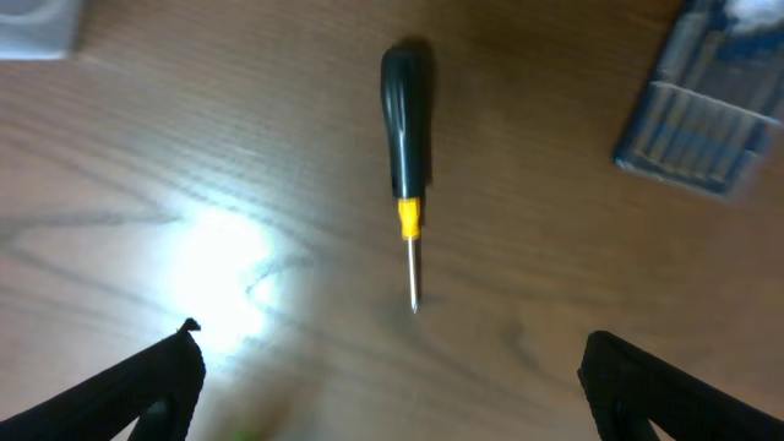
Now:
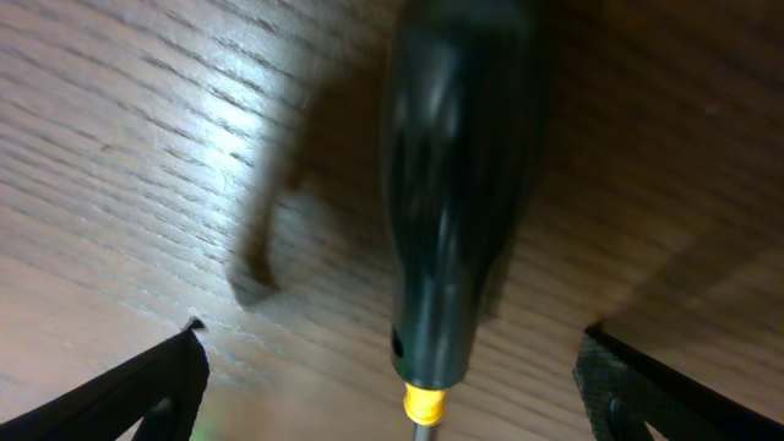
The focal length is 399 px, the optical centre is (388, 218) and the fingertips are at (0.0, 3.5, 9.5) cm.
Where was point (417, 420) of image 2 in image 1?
[407, 235]
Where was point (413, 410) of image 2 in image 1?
[405, 228]
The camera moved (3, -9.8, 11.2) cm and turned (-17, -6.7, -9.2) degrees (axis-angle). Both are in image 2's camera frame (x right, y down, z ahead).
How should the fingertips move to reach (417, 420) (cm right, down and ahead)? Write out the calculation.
Match in image 1: (407, 235)
Lens distortion: small
Without the rotation = (407, 235) rotated by (17, 6.7, 9.2) degrees = (462, 121)
Shift in y = 121 - 420 = -299 px
Pixels from centre = 121 - 218 = -97 px
Depth = (focal length * move down - pixels from centre * move ahead) / shift = (399 * (-9.8) - (-97) * 11.2) / (-299) = (-3910.2 - (-1086.4)) / (-299) = -2823.8 / (-299) = 9.4 cm
Right of the camera = (x - centre x) * depth / focal length = (417 - 388) * 9.4 / 399 = 0.7 cm
Down from the camera = (y - centre y) * depth / focal length = (420 - 218) * 9.4 / 399 = 4.8 cm
Offset = (right, down, depth) - fingertips = (0.7, 4.8, 9.4) - (0.0, 3.5, 9.5) = (0.7, 1.3, -0.1) cm
If I closed now, would that point be between the fingertips? maybe
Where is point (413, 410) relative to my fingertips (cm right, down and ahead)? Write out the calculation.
Match in image 1: (405, 228)
Lens distortion: small
Without the rotation = (405, 228) rotated by (17, 6.7, 9.2) degrees = (462, 113)
Shift in y = 113 - 410 = -297 px
Pixels from centre = 113 - 218 = -105 px
Depth = (focal length * move down - pixels from centre * move ahead) / shift = (399 * (-9.8) - (-105) * 11.2) / (-297) = (-3910.2 - (-1176)) / (-297) = -2734.2 / (-297) = 9.2 cm
Right of the camera = (x - centre x) * depth / focal length = (413 - 388) * 9.2 / 399 = 0.6 cm
Down from the camera = (y - centre y) * depth / focal length = (410 - 218) * 9.2 / 399 = 4.4 cm
Offset = (right, down, depth) - fingertips = (0.6, 4.4, 9.2) - (0.0, 3.5, 9.5) = (0.6, 0.9, -0.3) cm
If I closed now, would that point be between the fingertips? yes
